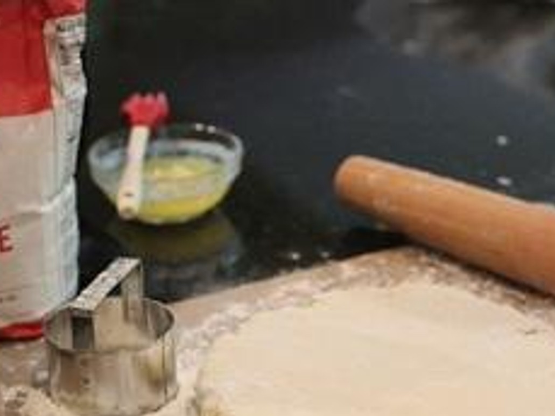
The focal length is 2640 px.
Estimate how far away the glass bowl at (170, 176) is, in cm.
161.0
